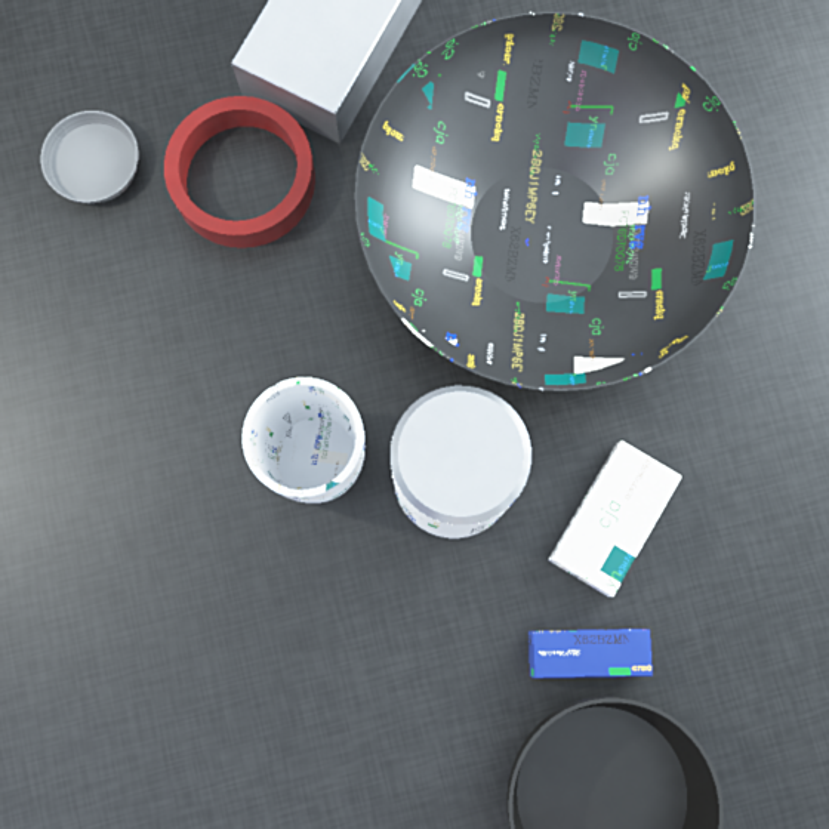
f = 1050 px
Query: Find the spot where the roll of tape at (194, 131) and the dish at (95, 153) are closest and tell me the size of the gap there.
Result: ~21 mm.
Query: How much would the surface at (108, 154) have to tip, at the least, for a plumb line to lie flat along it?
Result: ~90 deg.
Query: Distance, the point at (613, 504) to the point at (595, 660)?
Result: ~94 mm.
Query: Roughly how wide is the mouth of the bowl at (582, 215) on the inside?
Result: ~234 mm.
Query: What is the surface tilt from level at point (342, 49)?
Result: ~0 deg.
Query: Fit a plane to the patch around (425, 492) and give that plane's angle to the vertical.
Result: ~89 deg.
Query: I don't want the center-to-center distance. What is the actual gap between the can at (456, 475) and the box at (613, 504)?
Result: ~39 mm.
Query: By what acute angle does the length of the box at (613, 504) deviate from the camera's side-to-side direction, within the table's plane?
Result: ~58 deg.
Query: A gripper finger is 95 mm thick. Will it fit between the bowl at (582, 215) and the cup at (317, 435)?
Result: No.
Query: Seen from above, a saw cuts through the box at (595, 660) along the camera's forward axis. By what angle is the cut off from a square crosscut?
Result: ~1 deg.
